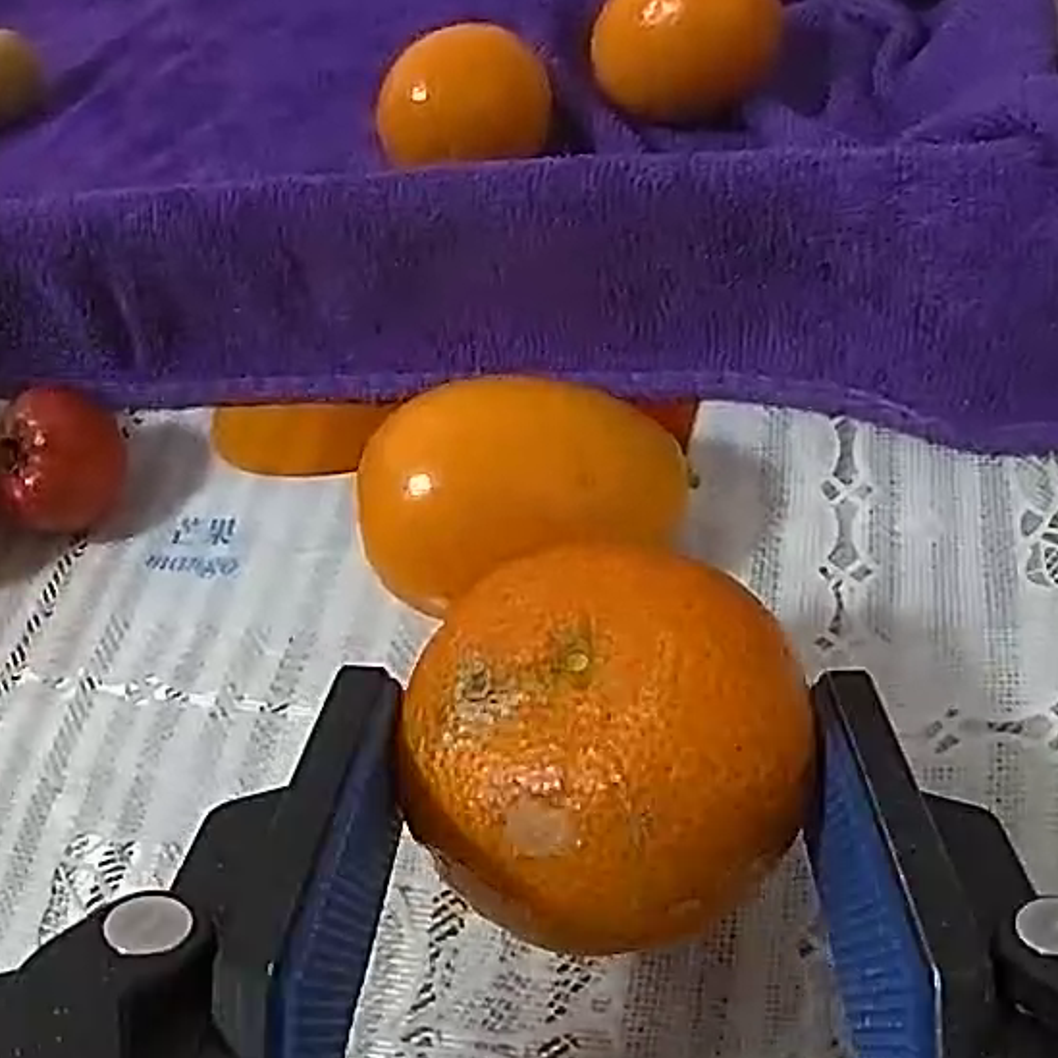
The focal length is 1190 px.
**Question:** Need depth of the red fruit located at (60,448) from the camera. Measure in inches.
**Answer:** 6.9

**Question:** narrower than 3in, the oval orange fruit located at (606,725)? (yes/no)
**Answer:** yes

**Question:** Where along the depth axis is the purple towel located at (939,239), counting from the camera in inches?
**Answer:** 6.0

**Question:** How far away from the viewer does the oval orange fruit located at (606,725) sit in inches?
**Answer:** 4.0

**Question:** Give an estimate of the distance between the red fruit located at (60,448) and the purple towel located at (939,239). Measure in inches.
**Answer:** 5.3

